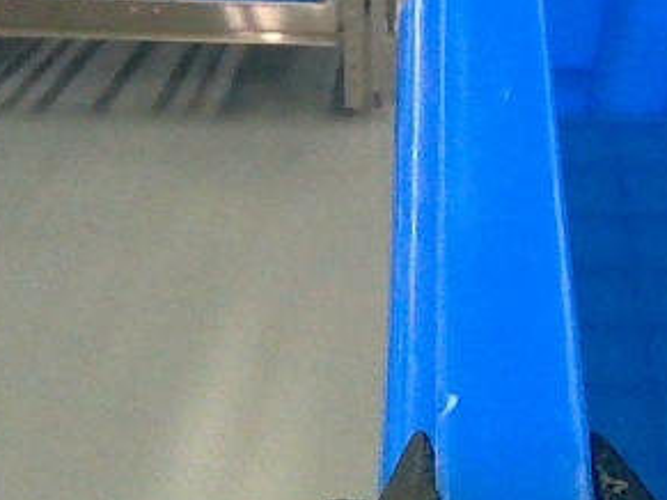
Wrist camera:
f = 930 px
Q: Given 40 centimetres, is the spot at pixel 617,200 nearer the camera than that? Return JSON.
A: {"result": true}
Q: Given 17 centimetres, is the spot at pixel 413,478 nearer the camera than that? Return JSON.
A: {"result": true}
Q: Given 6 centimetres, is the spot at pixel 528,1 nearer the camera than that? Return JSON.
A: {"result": false}
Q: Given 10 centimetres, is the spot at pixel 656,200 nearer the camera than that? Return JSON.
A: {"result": false}
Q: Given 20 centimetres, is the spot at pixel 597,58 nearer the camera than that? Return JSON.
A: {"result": false}
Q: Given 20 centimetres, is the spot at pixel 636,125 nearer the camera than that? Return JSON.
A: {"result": false}
